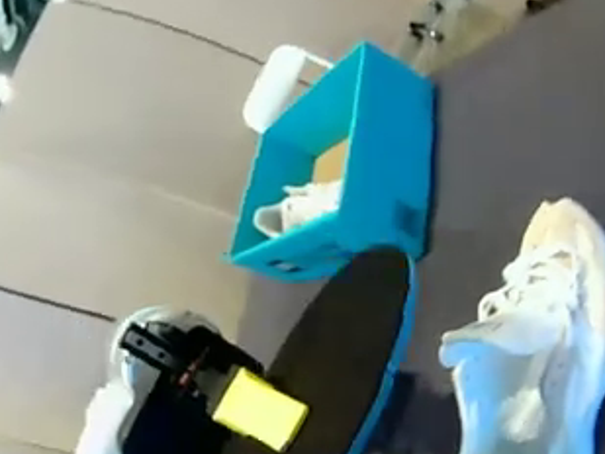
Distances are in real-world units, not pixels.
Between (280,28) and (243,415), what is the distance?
84.49 inches

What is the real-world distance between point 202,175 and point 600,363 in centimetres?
188.0

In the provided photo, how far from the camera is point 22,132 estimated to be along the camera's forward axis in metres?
1.572

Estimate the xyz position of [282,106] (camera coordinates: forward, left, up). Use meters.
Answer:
(1.869, 0.079, 0.566)

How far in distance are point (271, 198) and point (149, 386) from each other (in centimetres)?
62.4

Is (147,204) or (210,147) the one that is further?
(210,147)

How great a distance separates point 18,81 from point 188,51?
83.3 cm

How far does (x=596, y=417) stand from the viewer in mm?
250

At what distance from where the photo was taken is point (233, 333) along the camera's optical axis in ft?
5.855

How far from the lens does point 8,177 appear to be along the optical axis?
4.904 ft

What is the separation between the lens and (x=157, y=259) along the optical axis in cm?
172.6

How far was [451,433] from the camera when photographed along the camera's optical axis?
372mm

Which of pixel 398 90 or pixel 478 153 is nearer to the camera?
pixel 478 153

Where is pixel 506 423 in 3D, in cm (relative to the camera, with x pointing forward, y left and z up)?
(27.5, -17.0, -14.6)

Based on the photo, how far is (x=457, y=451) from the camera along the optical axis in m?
0.354

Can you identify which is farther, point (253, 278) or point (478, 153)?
point (253, 278)

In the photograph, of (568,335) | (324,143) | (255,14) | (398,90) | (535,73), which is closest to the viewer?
(568,335)

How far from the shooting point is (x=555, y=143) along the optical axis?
0.396m

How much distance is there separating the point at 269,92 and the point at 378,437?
161.3 cm

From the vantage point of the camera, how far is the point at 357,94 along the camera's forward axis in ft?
1.738

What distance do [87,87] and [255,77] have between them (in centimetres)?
81.7

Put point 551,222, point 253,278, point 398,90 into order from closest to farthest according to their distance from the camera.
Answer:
point 551,222 < point 398,90 < point 253,278

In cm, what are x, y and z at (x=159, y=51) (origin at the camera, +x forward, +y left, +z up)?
(181.5, 65.2, 89.4)
